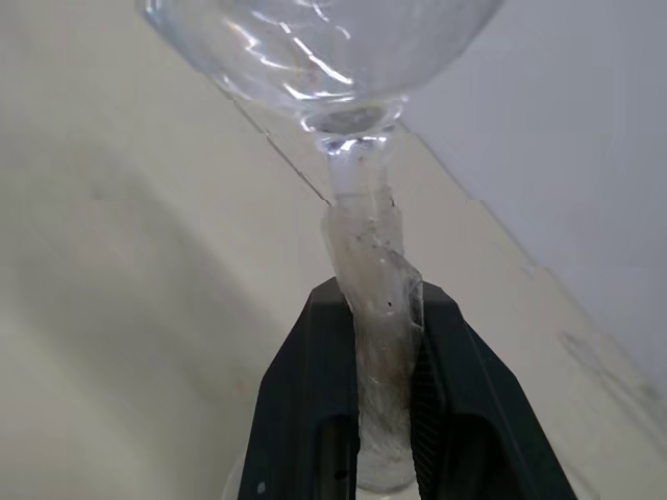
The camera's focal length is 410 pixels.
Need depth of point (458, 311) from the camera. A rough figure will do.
About 0.07 meters

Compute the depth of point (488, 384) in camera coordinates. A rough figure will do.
About 0.06 meters

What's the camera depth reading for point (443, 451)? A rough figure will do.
About 0.06 meters

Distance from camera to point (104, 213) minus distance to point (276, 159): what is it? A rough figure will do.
About -0.07 meters

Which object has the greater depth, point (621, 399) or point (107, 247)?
Point (621, 399)

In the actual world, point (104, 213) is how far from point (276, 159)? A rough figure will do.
About 0.10 meters

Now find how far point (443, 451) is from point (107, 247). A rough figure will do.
About 0.16 meters

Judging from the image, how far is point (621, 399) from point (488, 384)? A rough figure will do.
About 0.42 meters

